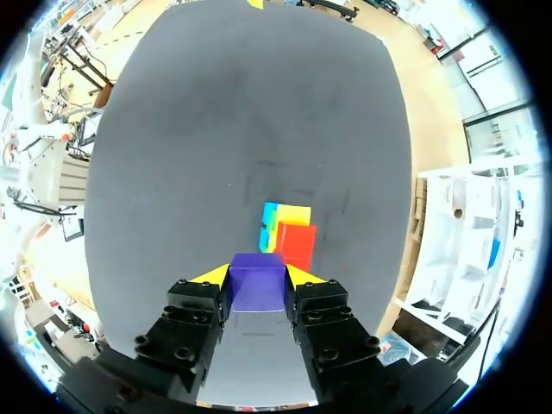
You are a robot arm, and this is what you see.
Can you tell if pixel column 335, row 128 is closer to the camera than pixel column 210, row 296? Answer yes or no. Answer: no
Distance from pixel column 320, row 174 to pixel column 335, row 128? Give it in inches. Just the number. Answer: 3.5
From where this photo was taken, how far away is pixel column 320, row 174? Give it in inches. Just the number. Answer: 10.8
distance camera pixel column 332, row 193
Give it in inches. Just the number. Answer: 10.8
What's the z-distance of pixel column 189, row 119 from the camera? Give it in inches. Just the number. Answer: 10.1
Looking at this photo, what's the depth of pixel column 353, row 153? Give it in inches. Just the number. Answer: 11.0
How far does pixel column 189, row 119 sit from pixel column 210, row 296? Give it in inches. Just the number. Answer: 10.7
